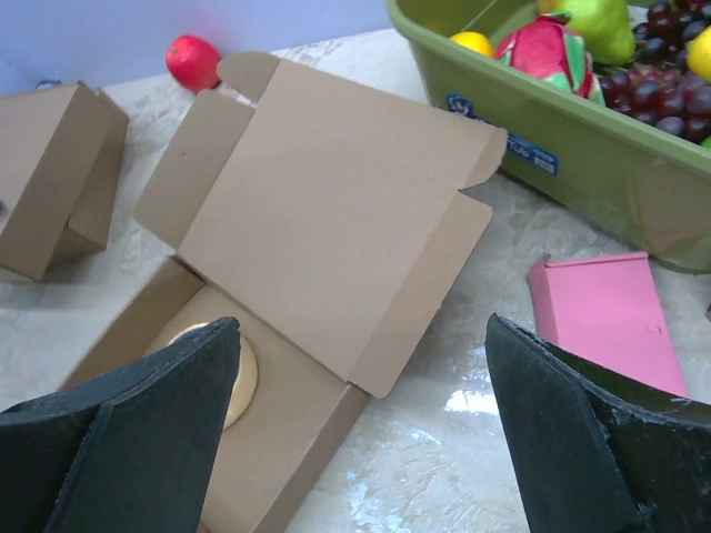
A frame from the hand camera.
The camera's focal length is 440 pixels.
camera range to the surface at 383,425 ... 0.39 m
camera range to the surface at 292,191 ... 0.42 m
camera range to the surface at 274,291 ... 0.40 m
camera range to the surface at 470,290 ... 0.42 m
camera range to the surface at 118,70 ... 0.76 m
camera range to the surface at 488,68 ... 0.31 m
